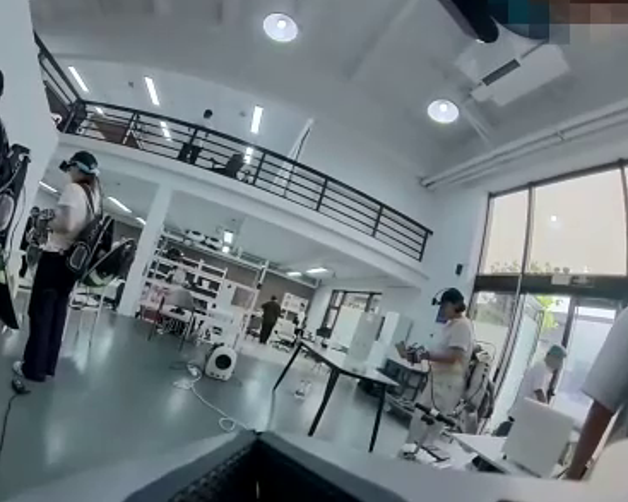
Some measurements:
Query: From the camera's viewpoint, is the surface at column 315, row 247 closer in than the surface at column 72, row 329?
Result: no
Query: What's the camera's distance to the surface at column 81, row 105 in feet? Write numbers in words.
Result: thirteen feet
Query: Is distance camera to the surface at column 170, row 100 smaller than 40 feet?
Result: yes
Query: What's the camera's distance to the surface at column 399, row 132 in feet? Write numbers in words.
Result: nineteen feet
Query: Depth comparison between the surface at column 89, row 460 and the surface at column 402, row 146: which is farther?
Result: the surface at column 402, row 146
